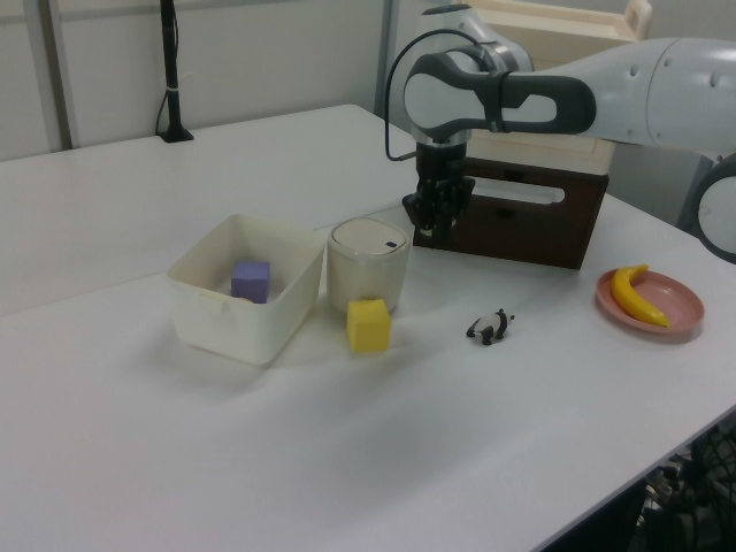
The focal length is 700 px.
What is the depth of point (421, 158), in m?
1.02
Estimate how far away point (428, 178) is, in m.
1.02
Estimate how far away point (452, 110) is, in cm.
81.5
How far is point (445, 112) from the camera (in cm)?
82.1
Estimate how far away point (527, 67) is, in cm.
87.6
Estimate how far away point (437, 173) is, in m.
1.01
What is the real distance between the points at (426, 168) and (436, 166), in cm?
1.8
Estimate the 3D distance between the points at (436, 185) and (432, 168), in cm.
3.8
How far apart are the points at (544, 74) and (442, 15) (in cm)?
21.7
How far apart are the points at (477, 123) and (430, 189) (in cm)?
24.1
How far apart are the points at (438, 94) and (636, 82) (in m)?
0.22
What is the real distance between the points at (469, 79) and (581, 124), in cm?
14.0
